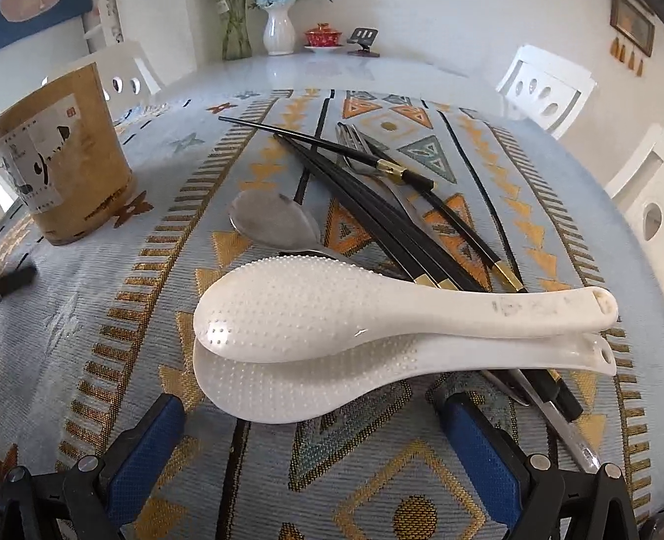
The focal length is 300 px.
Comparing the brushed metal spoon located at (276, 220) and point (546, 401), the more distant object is the brushed metal spoon located at (276, 220).
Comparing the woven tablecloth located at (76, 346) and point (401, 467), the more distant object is the woven tablecloth located at (76, 346).
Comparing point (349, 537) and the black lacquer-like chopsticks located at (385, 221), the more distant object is the black lacquer-like chopsticks located at (385, 221).
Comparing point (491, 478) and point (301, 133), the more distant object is point (301, 133).
